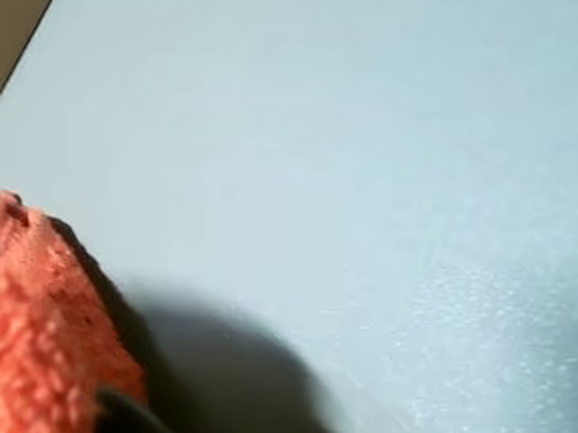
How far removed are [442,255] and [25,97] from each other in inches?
3.82

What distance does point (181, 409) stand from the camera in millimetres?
115

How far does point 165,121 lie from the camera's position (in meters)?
0.132

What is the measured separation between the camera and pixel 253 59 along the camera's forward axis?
12.7cm

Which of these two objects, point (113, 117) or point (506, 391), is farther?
point (113, 117)

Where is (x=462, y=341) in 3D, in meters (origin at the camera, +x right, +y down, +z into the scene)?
(0.022, 0.016, 0.101)

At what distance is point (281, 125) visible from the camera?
0.398 ft

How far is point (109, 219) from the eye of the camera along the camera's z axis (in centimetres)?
13.1

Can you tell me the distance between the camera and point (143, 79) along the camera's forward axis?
137mm

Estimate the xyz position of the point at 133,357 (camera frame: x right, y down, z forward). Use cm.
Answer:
(-2.7, 2.5, 12.0)

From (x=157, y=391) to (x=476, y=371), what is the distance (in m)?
0.049

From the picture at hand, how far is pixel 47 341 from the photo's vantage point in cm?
8.8

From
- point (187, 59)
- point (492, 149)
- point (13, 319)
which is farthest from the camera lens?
point (187, 59)

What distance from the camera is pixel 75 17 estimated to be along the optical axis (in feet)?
0.493

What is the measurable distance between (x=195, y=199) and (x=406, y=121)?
1.44 inches

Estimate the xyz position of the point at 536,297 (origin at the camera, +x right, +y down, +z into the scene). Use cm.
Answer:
(3.0, 1.0, 9.9)

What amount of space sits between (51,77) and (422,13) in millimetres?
78

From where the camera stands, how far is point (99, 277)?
12.9 centimetres

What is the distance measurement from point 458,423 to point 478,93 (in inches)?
1.80

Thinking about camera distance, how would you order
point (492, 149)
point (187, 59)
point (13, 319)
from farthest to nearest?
point (187, 59), point (492, 149), point (13, 319)

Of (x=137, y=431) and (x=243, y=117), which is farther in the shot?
(x=243, y=117)

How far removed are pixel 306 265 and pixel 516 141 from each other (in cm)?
3.3
